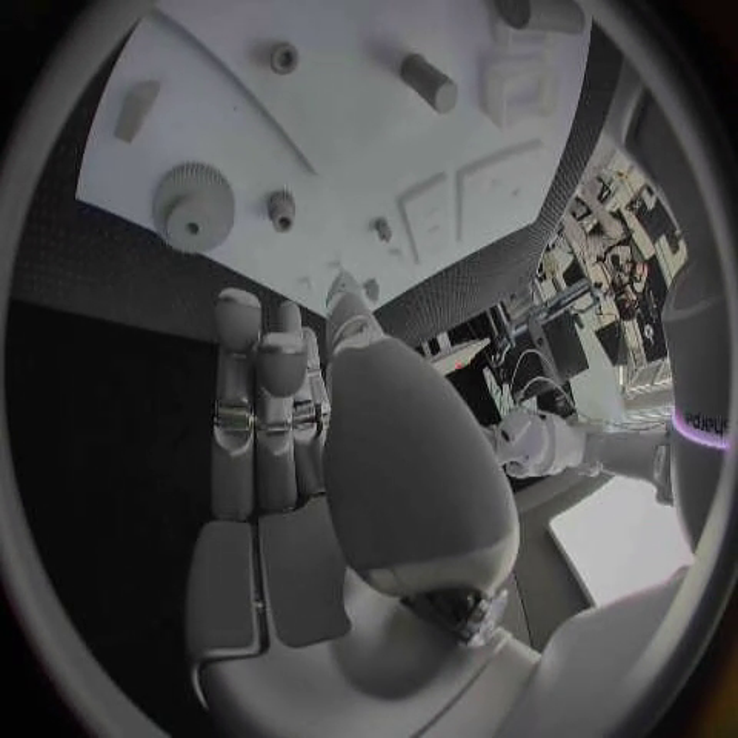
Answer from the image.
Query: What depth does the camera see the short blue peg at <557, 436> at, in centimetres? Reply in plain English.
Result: The camera can't see the short blue peg from here.
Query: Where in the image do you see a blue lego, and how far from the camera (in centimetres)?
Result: No blue lego in view, so I can't say.
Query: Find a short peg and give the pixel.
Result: <280, 208>
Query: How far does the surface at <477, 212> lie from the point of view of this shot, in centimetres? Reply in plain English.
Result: Around 20.8 cm.
